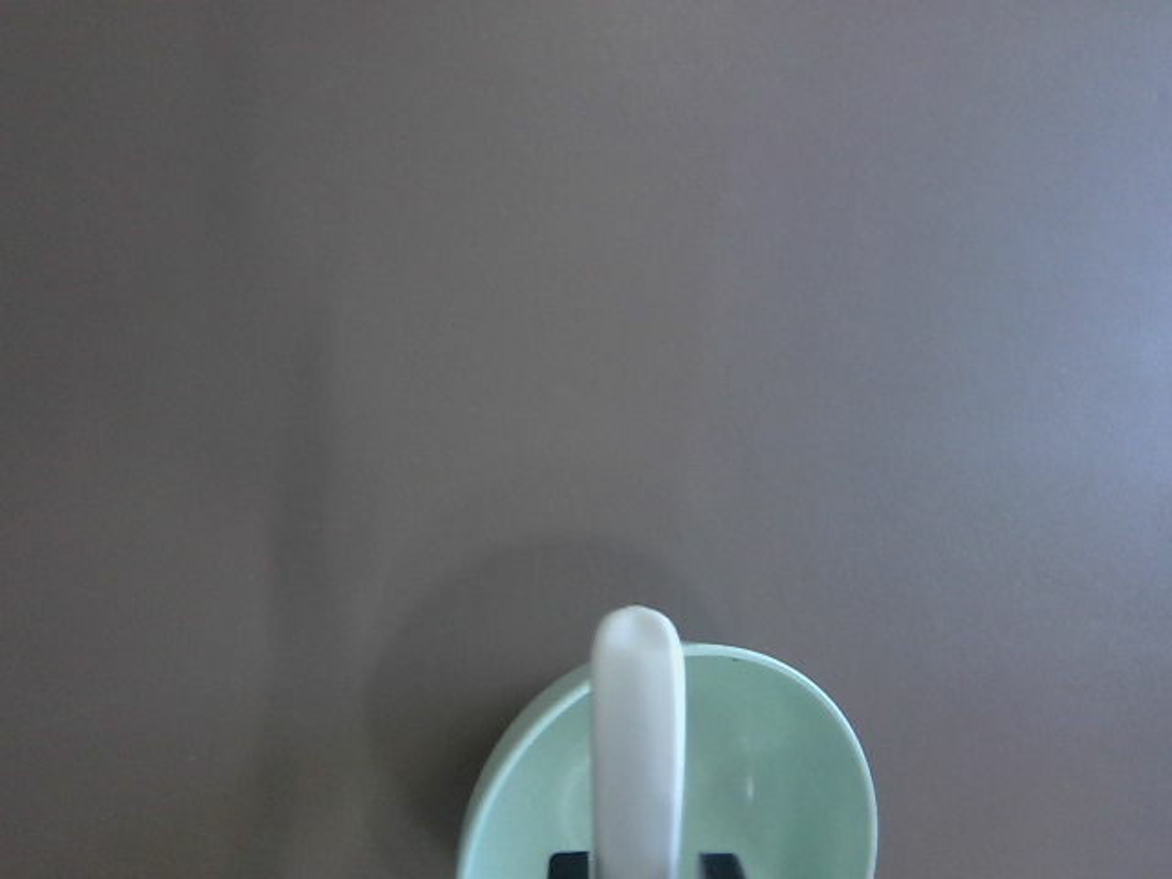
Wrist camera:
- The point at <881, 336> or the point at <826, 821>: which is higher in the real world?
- The point at <826, 821>
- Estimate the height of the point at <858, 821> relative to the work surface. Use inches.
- 1.4 inches
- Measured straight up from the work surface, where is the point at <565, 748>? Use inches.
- 0.8 inches
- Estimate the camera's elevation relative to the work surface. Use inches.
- 11.1 inches
